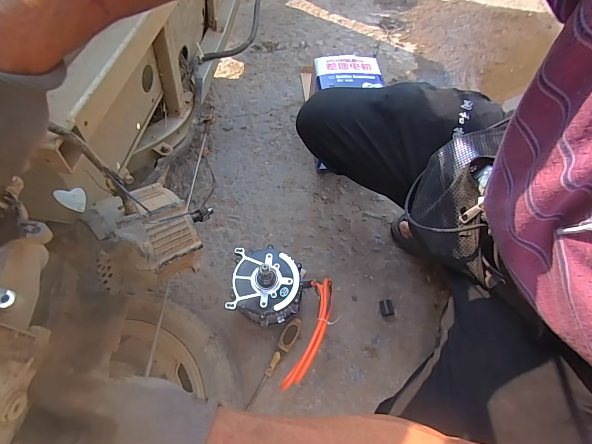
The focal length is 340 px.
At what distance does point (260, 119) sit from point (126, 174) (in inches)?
18.95

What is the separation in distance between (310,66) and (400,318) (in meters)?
0.81

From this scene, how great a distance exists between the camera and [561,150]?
0.25 m

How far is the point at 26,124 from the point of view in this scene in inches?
7.74

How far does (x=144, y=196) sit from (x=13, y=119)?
303 millimetres

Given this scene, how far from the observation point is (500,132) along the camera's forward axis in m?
0.48

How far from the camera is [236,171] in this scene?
0.89m

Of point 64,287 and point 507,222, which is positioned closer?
point 507,222

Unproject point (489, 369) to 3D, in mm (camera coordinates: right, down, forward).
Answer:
(211, 160, 369)

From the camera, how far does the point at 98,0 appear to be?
7.43 inches

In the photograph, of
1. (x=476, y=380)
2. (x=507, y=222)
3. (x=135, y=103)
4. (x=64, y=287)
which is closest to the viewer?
(x=507, y=222)

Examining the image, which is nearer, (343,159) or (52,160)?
(52,160)

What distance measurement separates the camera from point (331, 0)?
4.398 ft

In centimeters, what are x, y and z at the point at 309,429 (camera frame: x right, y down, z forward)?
(1.1, 17.7, 29.0)

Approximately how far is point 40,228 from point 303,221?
604 millimetres

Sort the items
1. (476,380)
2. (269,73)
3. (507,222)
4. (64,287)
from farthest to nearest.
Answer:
(269,73), (64,287), (476,380), (507,222)

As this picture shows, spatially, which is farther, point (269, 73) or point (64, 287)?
point (269, 73)

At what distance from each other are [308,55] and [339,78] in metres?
0.39

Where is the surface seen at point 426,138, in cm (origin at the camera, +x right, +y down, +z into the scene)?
(20.4, -13.1, 53.2)

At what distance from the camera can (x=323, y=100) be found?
0.58m

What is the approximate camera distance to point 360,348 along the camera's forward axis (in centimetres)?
68.8

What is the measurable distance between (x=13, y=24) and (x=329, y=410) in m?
0.68

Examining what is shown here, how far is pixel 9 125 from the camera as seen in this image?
7.50 inches
